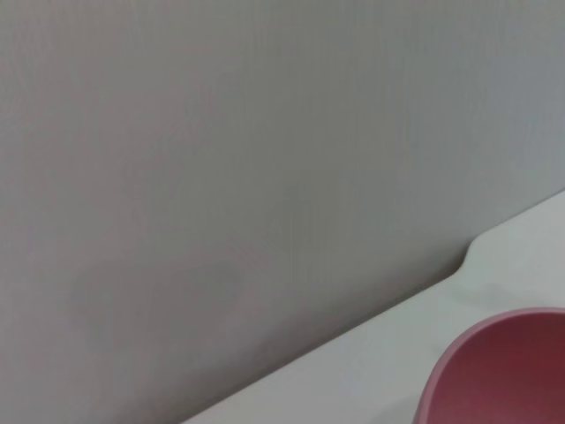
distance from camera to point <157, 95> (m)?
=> 0.27 m
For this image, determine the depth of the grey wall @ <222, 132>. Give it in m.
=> 0.30 m
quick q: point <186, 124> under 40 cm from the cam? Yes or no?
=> yes
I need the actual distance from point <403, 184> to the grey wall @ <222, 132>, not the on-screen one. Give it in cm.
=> 16 cm
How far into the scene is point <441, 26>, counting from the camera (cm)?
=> 34 cm
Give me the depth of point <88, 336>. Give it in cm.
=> 32 cm
